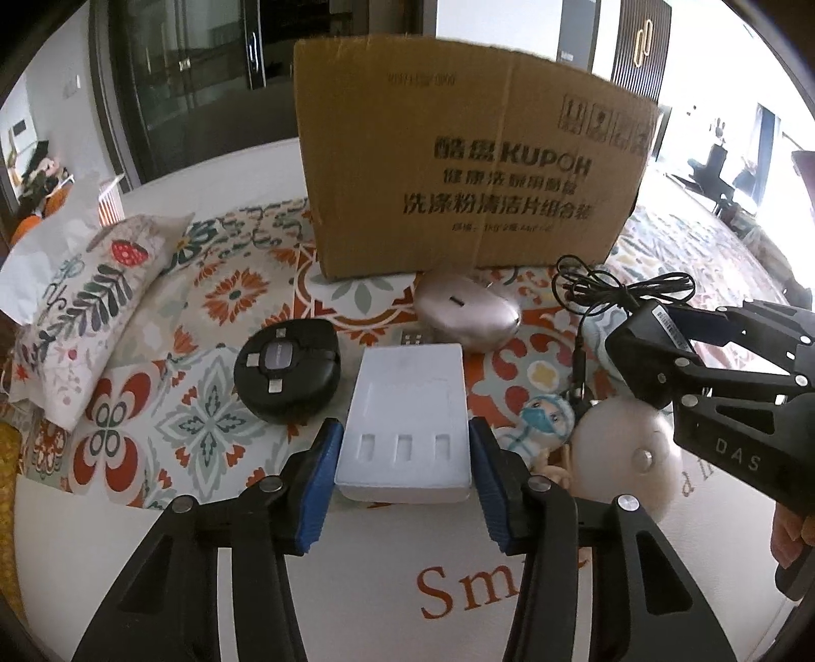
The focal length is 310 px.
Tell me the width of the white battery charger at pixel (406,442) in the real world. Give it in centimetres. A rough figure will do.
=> Side to side, the width of the white battery charger at pixel (406,442) is about 5 centimetres.
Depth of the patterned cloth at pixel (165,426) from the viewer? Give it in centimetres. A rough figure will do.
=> Along the camera's viewing axis, the patterned cloth at pixel (165,426) is 14 centimetres out.
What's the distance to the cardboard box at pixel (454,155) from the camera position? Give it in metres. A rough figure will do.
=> Relative to the camera, the cardboard box at pixel (454,155) sits at a depth of 0.14 metres.
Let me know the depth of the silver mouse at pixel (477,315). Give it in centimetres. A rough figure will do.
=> From the lens, the silver mouse at pixel (477,315) is about 16 centimetres away.
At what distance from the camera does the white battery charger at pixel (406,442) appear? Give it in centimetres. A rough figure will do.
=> The estimated depth of the white battery charger at pixel (406,442) from the camera is 11 centimetres.
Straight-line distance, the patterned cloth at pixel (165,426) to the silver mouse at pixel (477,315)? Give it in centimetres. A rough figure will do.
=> Taking depth into account, the patterned cloth at pixel (165,426) and the silver mouse at pixel (477,315) are 19 centimetres apart.
